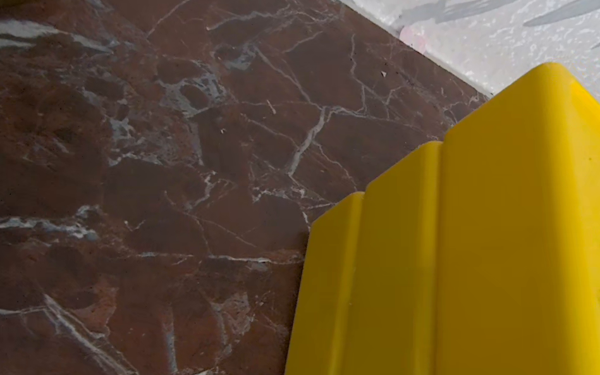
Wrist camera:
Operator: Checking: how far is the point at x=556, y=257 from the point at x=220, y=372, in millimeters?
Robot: 224 mm
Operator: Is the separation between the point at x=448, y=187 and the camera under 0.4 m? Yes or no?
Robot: Yes
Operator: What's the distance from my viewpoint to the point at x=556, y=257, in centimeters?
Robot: 12.9 cm
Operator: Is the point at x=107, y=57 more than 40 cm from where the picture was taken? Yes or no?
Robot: No
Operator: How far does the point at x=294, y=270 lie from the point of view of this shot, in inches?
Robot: 13.1 in
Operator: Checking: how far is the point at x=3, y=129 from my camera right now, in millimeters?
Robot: 290 mm
